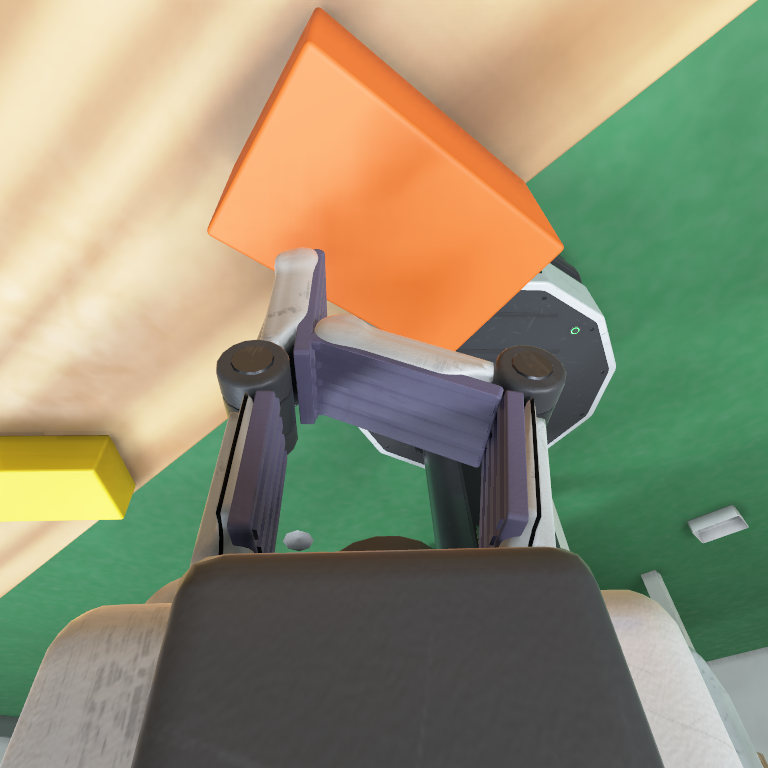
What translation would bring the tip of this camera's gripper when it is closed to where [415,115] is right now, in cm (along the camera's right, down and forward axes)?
(1.7, -6.9, 2.5)

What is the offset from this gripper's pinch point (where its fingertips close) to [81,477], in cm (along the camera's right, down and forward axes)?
(-18.6, 7.8, 17.9)

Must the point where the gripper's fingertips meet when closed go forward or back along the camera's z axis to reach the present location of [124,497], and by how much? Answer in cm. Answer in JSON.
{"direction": "forward", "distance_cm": 21.7}

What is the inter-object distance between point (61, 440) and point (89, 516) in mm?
60

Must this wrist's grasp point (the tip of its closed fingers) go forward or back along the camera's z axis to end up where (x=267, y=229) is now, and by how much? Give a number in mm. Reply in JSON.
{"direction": "forward", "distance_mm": 36}

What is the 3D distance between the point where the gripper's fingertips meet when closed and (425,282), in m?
0.06

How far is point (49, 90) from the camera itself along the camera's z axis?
190mm

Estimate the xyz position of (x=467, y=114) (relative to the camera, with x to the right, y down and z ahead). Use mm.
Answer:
(34, -111, 204)

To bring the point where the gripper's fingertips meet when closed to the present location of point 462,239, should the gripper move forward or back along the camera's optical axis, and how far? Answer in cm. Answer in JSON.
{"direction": "forward", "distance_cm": 4.2}

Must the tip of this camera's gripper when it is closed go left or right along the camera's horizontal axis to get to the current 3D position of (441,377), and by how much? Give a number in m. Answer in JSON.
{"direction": "right", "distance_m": 0.018}

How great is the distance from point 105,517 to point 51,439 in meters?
0.07

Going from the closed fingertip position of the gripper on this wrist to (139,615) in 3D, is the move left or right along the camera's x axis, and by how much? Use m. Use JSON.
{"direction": "left", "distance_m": 0.020}

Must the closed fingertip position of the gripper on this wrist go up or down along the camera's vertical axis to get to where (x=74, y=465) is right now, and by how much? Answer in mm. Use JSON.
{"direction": "down", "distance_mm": 70}

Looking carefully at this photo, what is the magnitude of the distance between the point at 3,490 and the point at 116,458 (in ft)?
0.22

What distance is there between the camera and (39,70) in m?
0.18

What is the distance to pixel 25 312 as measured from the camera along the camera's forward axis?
0.26 meters

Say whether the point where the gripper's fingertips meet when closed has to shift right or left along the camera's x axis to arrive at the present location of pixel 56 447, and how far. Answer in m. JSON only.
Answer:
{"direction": "left", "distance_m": 0.206}

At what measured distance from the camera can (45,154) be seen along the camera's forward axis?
0.676ft

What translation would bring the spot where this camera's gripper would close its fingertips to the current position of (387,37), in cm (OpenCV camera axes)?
(0.8, -11.0, 4.9)

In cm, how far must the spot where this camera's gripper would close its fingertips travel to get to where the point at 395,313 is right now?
6.5
